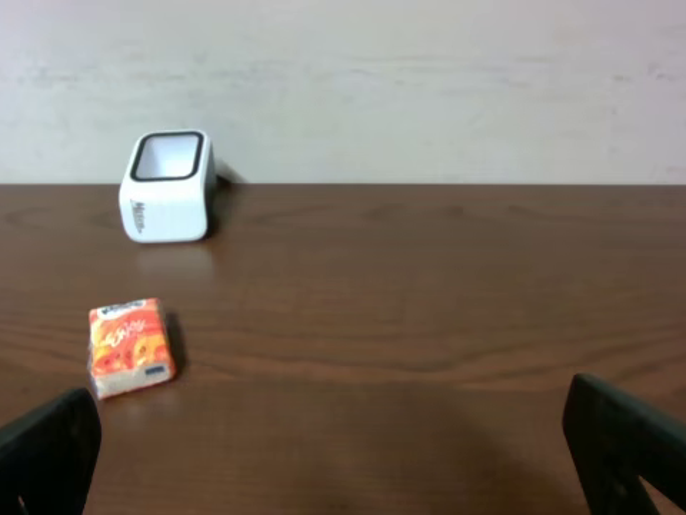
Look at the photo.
Checking the surface at (428, 211) against the surface at (273, 437), the one with less depth is the surface at (273, 437).
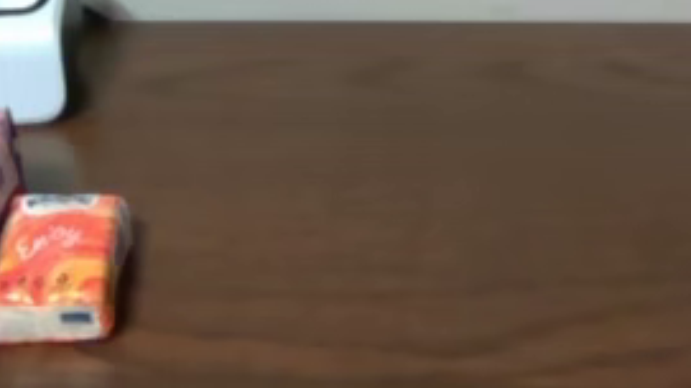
Checking the surface at (409, 379) against the surface at (355, 29), the one with less depth is the surface at (409, 379).
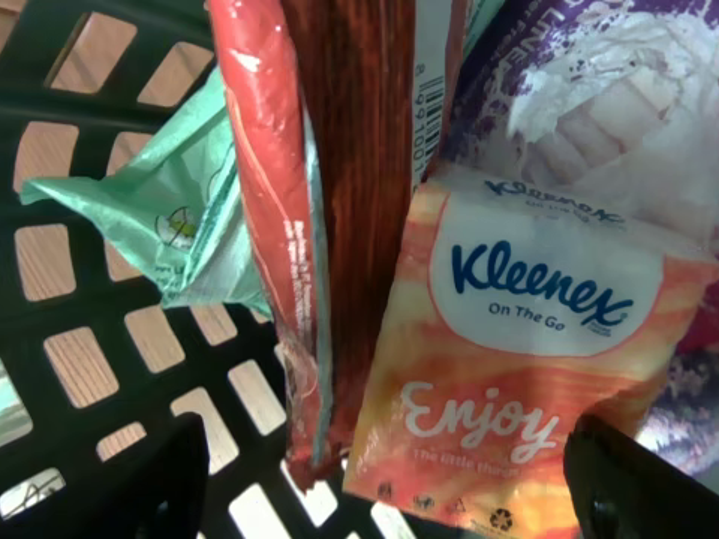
Checking the surface at (119, 379) against the surface at (12, 511), the one with less depth is the surface at (12, 511).
